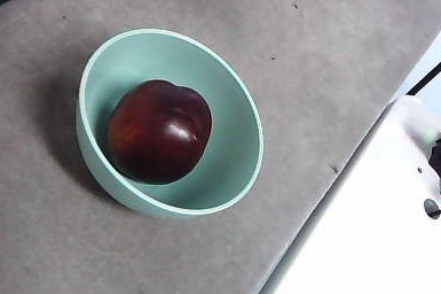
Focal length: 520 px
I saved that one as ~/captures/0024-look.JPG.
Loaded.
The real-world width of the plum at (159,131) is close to 6.0 cm.
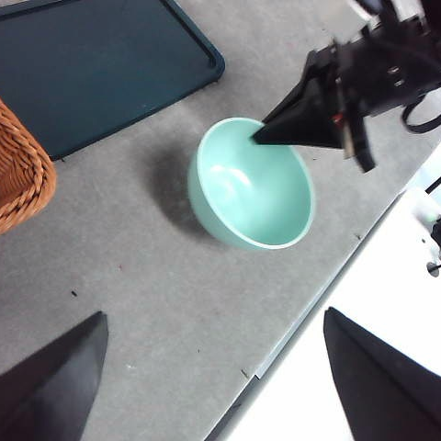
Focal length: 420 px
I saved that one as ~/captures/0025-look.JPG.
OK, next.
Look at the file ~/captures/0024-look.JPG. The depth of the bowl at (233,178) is 32.9 cm.
